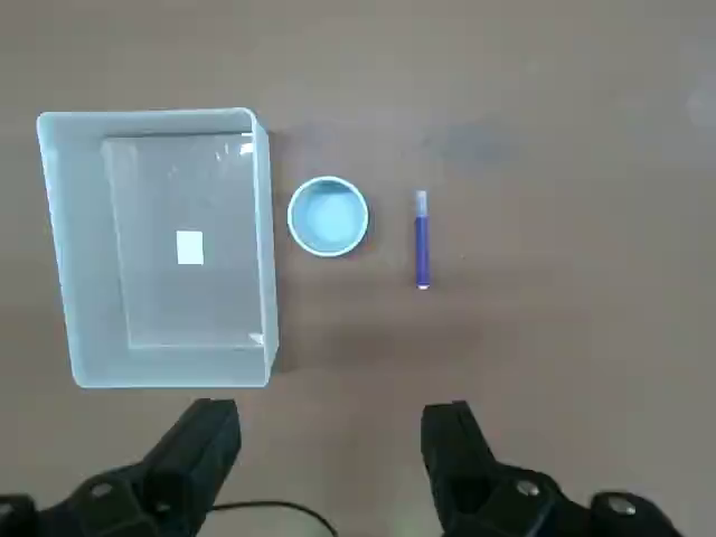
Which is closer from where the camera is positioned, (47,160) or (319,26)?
(47,160)

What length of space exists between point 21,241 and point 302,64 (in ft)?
1.493

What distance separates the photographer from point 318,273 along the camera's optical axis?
594mm

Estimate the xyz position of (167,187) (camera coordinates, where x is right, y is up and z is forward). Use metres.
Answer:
(-0.260, 0.115, 0.577)

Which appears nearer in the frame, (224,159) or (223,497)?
(224,159)

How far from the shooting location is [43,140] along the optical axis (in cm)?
47.2

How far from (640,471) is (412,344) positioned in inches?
15.68

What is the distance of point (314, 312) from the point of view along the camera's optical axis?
23.78 inches

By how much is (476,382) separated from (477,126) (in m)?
0.350

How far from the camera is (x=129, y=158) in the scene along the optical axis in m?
0.571

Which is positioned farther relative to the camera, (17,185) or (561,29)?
(17,185)

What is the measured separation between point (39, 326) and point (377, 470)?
1.749 feet

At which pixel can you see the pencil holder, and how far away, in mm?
(329, 217), 580 mm

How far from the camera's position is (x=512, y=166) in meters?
0.565

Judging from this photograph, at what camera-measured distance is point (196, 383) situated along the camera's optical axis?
523 millimetres

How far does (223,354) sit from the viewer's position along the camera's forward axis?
0.603 meters

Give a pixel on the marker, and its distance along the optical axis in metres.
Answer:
[422, 247], 0.575 metres

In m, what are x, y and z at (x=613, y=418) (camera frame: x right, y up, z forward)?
(0.367, -0.213, 0.625)

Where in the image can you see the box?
[60,247]

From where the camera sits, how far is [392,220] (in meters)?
0.580
